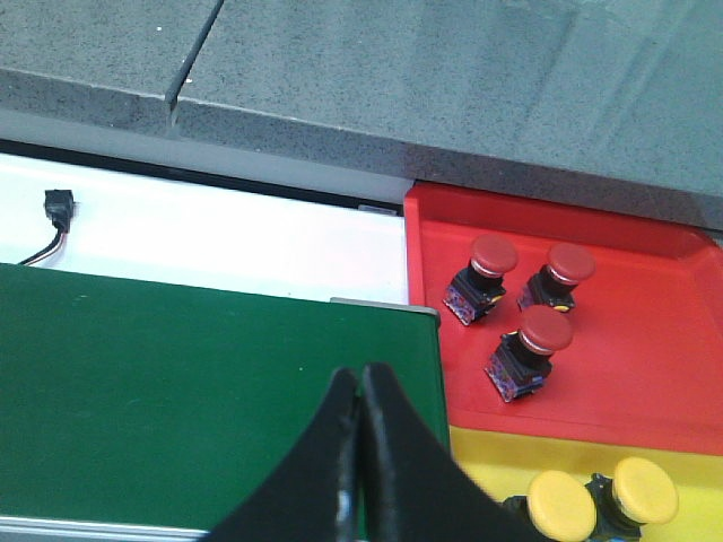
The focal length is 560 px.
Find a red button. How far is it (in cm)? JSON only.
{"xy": [493, 253], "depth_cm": 42.9}
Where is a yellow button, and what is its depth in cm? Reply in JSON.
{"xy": [560, 505], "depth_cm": 30.4}
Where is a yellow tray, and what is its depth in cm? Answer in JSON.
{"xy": [501, 462], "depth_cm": 39.2}
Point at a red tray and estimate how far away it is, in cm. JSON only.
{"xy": [636, 381], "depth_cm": 46.7}
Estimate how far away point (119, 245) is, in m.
0.463
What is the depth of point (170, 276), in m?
0.452
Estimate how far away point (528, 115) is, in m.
0.547
